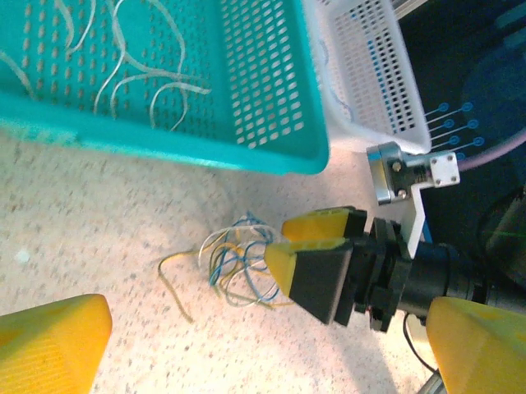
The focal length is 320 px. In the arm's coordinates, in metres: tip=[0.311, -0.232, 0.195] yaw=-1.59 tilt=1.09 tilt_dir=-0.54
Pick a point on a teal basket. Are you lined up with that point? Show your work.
Teal basket: pixel (164, 146)
Spot straight below the gripper: (83, 320)
Gap right in the picture: about -0.007 m, after correcting for the viewing angle (in raw pixels, the point is right of the landing spot)
Gap up in the picture: about 0.088 m
Picture right, in the arm's axes = (cos(yaw), sin(yaw)) = (cos(-1.59), sin(-1.59)) = (-0.019, -1.000)
Picture up, in the arm's axes = (-sin(yaw), cos(yaw)) = (1.000, -0.019)
Move = gap right * picture right + gap up * picture up = -0.007 * (-0.019, -1.000) + 0.088 * (1.000, -0.019) = (0.088, 0.005) m
Target = tip + move = (0.311, -0.232) + (0.088, 0.005) = (0.399, -0.227) m
Length of the move = sqrt(0.088^2 + 0.005^2) = 0.088 m
Lined up (within 0.02 m)? 0.088 >= 0.02, so no
